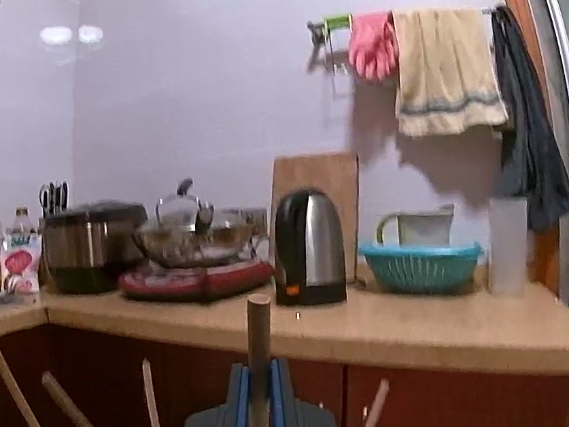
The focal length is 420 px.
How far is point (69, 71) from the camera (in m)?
1.587
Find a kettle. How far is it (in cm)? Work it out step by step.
Position in the image: (308, 247)
Endpoints: (274, 248), (342, 245)
Size in pixels = √((342 - 274)² + (248 - 245)²) = 68 px
True size ≈ 14.0 cm
Distance from the camera = focal length · true size / size in pixels = 420 · 14.0 / 68 = 86.5 cm
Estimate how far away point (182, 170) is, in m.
1.398
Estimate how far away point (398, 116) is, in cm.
100.9
